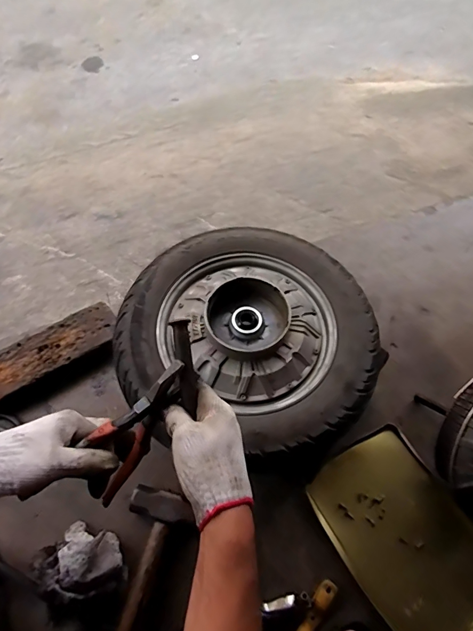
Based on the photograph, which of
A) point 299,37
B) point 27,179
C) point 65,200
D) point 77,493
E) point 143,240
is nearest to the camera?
point 77,493

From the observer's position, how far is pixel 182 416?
367mm

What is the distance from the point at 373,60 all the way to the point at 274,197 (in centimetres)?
139.4

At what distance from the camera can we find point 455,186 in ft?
3.71

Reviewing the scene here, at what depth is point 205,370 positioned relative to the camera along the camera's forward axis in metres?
0.56

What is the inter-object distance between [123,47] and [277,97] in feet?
3.26

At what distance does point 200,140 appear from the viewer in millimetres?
1369

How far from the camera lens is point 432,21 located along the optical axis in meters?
2.18

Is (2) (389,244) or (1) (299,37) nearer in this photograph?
(2) (389,244)

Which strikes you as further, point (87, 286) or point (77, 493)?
point (87, 286)

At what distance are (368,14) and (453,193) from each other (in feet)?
5.62

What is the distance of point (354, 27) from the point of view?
2.13 m

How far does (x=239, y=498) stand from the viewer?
32.1 centimetres

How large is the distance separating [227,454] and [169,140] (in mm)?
1306

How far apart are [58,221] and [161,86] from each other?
1.01 meters

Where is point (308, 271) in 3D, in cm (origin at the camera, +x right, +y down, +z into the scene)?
(11.8, -7.3, 65.4)

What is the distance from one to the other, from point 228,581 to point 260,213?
94.4 cm

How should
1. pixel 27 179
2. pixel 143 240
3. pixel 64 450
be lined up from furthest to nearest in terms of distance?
pixel 27 179 → pixel 143 240 → pixel 64 450

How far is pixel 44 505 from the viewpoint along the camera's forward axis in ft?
2.28

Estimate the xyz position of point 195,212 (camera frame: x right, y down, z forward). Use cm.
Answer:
(-11.6, -29.1, 110.9)

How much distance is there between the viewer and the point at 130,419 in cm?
38.6

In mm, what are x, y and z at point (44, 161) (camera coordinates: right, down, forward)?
(-707, -565, 1431)

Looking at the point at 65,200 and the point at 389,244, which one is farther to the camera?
the point at 65,200
